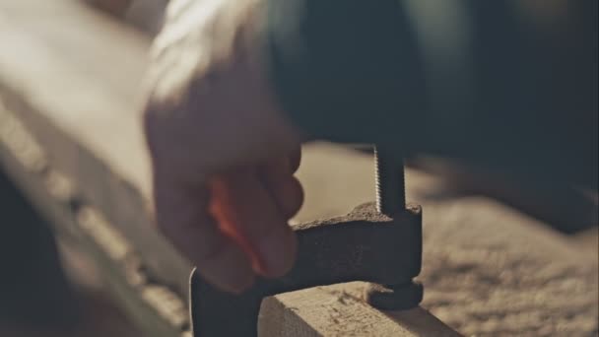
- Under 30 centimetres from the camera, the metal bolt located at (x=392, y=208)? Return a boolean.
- false
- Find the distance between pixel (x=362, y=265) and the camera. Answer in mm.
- Maybe 603 millimetres.
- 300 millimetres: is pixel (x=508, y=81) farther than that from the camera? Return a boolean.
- true
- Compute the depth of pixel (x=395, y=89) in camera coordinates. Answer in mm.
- It's roughly 433 millimetres from the lens.
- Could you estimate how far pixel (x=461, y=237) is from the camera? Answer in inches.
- It's 31.1 inches away.
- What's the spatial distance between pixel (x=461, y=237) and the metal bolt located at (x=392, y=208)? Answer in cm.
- 19.8 centimetres
